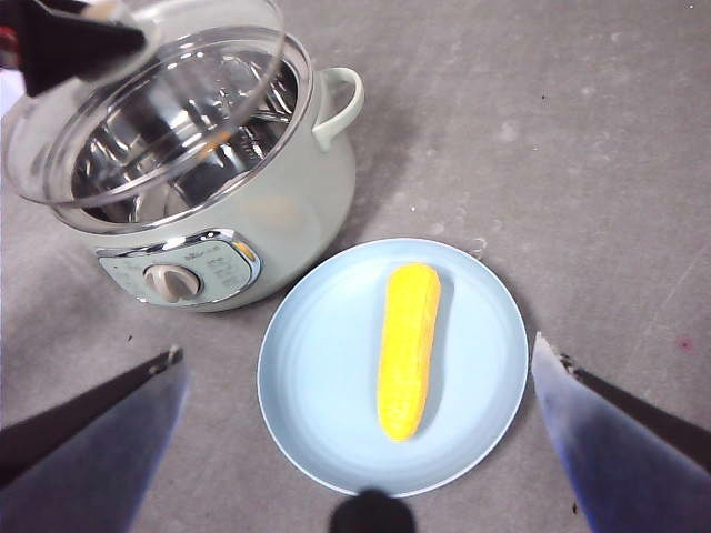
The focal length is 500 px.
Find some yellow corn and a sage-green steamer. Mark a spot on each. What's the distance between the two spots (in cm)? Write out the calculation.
Yellow corn: pixel (408, 348), depth ≈ 35.1 cm
Sage-green steamer: pixel (301, 189), depth ≈ 38.0 cm
Offset in the image plane ≈ 14.0 cm
Depth offset = 38.0 - 35.1 = 2.9 cm
Total distance = sqrt(offset in the image plane^2 + depth offset^2) = sqrt(14.0^2 + 2.9^2) = 14.3 cm
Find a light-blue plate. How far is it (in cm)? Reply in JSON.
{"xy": [312, 379], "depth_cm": 38.8}
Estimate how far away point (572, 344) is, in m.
0.355
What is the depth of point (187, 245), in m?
0.350
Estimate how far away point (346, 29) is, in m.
0.661
